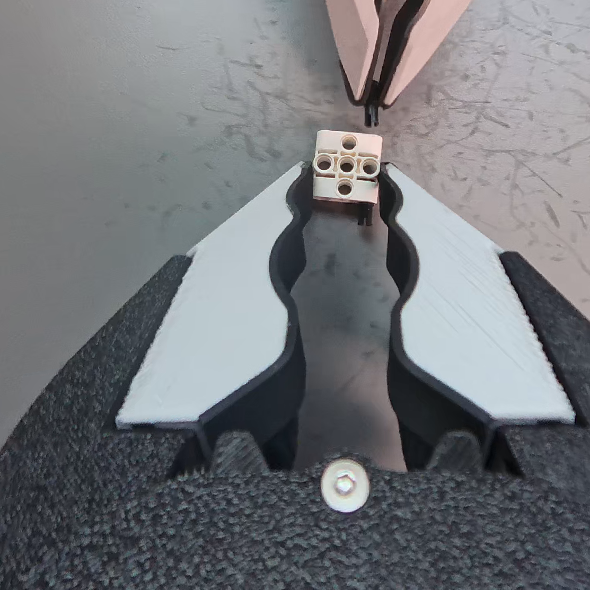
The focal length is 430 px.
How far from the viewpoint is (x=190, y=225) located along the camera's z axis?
15.3cm

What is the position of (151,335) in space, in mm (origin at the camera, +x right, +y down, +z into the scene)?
(-24, 5, 82)

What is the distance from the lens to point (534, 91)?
14.5 cm

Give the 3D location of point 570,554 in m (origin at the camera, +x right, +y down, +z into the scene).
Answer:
(0.030, 0.027, 0.049)

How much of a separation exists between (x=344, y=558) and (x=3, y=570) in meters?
0.039

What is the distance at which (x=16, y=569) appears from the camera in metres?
0.060

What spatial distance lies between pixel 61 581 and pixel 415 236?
3.12 inches

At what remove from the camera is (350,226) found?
0.150 metres

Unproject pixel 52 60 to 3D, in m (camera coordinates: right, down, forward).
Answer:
(-0.087, -0.087, 0.153)

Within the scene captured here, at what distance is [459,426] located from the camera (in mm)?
69

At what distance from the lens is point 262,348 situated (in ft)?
0.256

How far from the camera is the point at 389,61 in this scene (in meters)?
0.124

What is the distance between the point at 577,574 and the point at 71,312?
14.9 centimetres

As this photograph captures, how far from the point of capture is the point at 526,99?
0.477ft

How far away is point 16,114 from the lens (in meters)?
0.154
